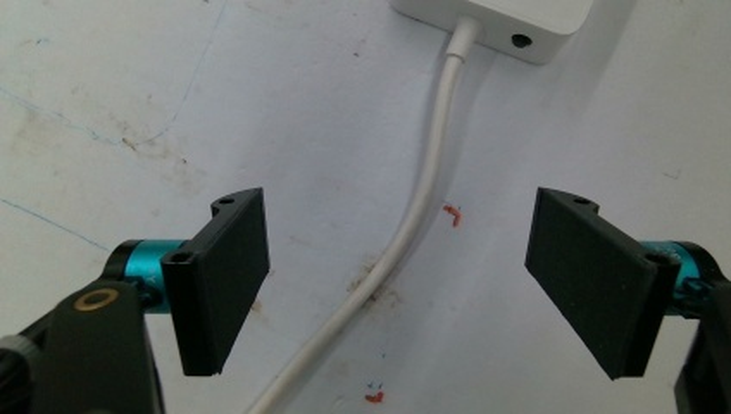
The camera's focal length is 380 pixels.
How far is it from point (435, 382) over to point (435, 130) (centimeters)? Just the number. 12.1
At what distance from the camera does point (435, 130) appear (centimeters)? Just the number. 17.7
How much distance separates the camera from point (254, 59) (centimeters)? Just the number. 19.5
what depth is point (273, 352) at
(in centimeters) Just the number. 18.9
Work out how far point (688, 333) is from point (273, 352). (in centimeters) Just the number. 19.8
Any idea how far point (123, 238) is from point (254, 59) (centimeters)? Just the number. 11.8
